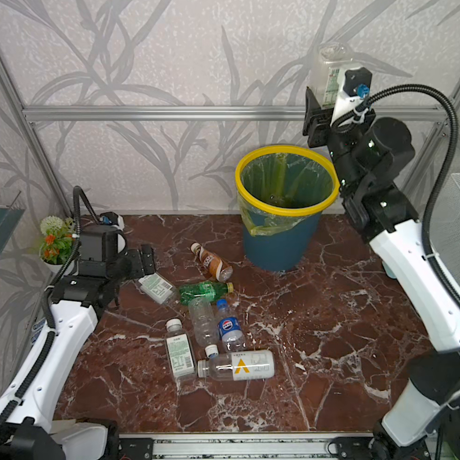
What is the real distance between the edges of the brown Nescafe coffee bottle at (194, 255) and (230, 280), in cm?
13.7
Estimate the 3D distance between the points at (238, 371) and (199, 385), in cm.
11.3
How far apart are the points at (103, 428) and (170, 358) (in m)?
0.245
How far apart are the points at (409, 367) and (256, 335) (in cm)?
47.2
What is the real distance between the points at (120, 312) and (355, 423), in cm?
67.3
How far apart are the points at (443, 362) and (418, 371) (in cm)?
5.5
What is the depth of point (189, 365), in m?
0.845
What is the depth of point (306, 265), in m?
1.103
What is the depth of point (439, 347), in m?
0.466
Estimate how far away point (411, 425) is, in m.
0.588
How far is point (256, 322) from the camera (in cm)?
96.9
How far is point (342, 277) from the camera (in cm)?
106.7
